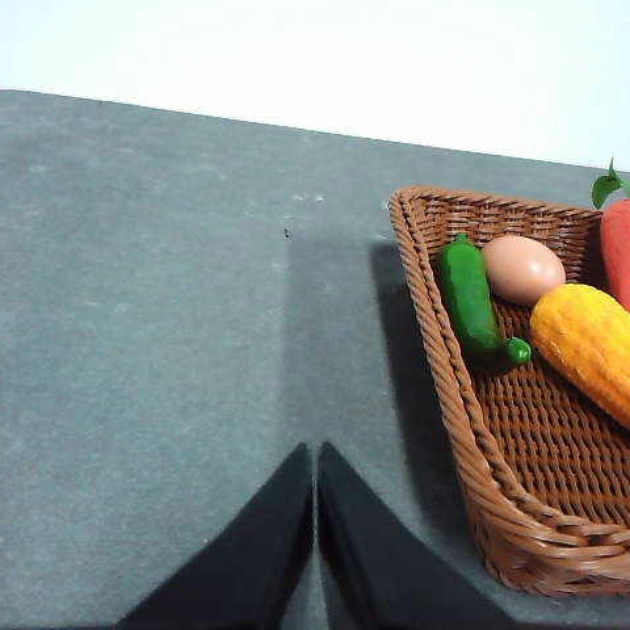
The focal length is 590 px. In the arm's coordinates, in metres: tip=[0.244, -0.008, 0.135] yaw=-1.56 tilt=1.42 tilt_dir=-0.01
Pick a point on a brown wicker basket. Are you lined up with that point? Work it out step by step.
Brown wicker basket: pixel (503, 513)
Going straight down, the gripper lands: below the picture
Error right in the picture ≈ 0.066 m
Error up in the picture ≈ 0.042 m
Picture right, in the arm's axes = (cos(yaw), sin(yaw)) = (cos(-1.56), sin(-1.56)) = (0.011, -1.000)
Picture up, in the arm's axes = (-sin(yaw), cos(yaw)) = (1.000, 0.011)
Move = error right × picture right + error up × picture up = 0.066 × (0.011, -1.000) + 0.042 × (1.000, 0.011) = (0.043, -0.066) m
Target = tip + move = (0.244, -0.008) + (0.043, -0.066) = (0.287, -0.074) m
Distance to move = √(0.043² + (-0.066)²) = 0.079 m
Lined up (within 0.02 m)? 0.079 ≥ 0.02, so no
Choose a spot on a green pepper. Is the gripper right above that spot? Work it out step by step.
Green pepper: pixel (466, 299)
Going straight down, the gripper lands: below the picture
Error right in the picture ≈ 0.099 m
Error up in the picture ≈ 0.223 m
Picture right, in the arm's axes = (cos(yaw), sin(yaw)) = (cos(-1.56), sin(-1.56)) = (0.011, -1.000)
Picture up, in the arm's axes = (-sin(yaw), cos(yaw)) = (1.000, 0.011)
Move = error right × picture right + error up × picture up = 0.099 × (0.011, -1.000) + 0.223 × (1.000, 0.011) = (0.224, -0.097) m
Target = tip + move = (0.244, -0.008) + (0.224, -0.097) = (0.468, -0.105) m
Distance to move = √(0.224² + (-0.097)²) = 0.244 m
Lined up (within 0.02 m)? 0.244 ≥ 0.02, so no
